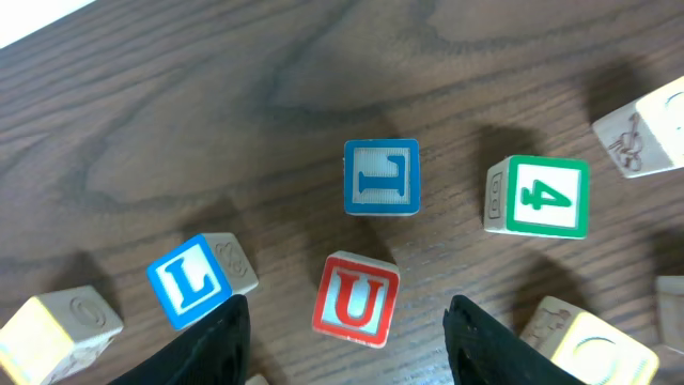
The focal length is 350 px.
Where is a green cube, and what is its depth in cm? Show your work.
Pixel: (538, 185)
Edge pixels: (535, 236), (541, 157)
Span in the image = √((541 - 535)² + (236 - 157)²) = 79 px
Actual span ≈ 3.0 cm
Depth = focal length · actual span / span in the image = 350 · 3.0 / 79 = 13.3 cm
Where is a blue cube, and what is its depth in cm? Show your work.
Pixel: (381, 159)
Edge pixels: (382, 139), (382, 215)
Span in the image = 215 - 139 = 76 px
Actual span ≈ 3.1 cm
Depth = focal length · actual span / span in the image = 350 · 3.1 / 76 = 14.3 cm
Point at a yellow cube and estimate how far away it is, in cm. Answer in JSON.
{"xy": [594, 352], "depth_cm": 12.4}
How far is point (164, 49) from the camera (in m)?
0.19
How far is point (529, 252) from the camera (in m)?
0.16
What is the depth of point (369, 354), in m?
0.16
